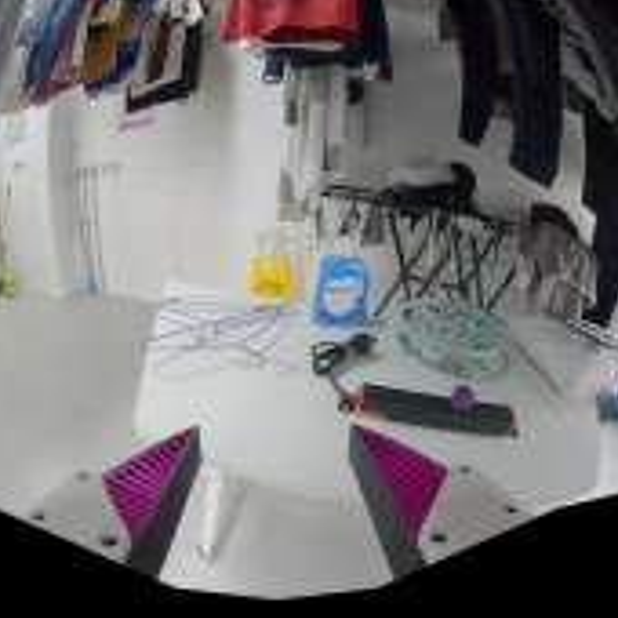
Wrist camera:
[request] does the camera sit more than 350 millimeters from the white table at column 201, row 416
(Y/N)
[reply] Y
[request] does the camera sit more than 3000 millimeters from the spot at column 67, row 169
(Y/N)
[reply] N
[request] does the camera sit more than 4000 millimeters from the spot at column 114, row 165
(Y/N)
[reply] N
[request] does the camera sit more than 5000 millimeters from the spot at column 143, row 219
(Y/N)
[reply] N
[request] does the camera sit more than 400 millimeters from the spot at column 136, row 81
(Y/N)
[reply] Y
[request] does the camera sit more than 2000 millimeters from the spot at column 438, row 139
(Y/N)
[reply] N
